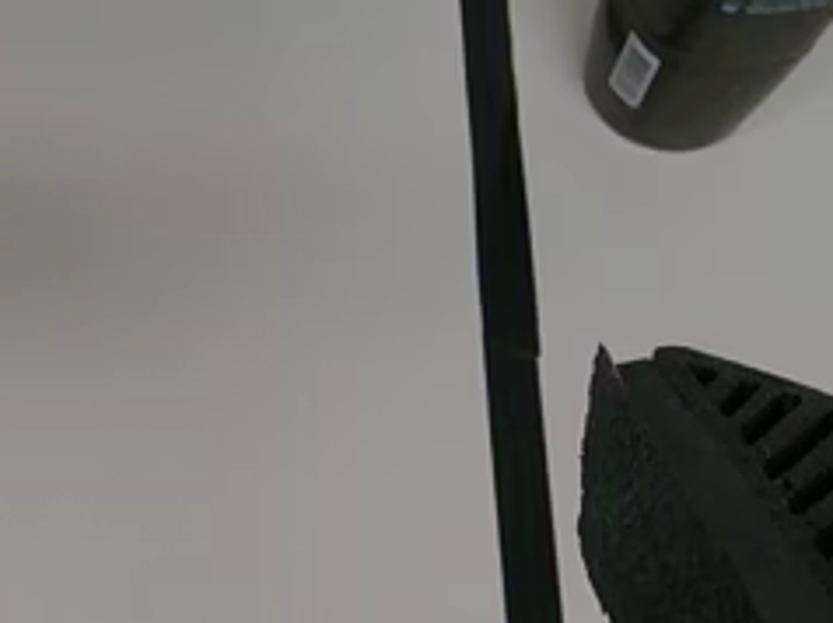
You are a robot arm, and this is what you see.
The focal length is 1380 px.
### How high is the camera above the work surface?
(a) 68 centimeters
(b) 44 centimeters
b

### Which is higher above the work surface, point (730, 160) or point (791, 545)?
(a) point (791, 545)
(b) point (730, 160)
a

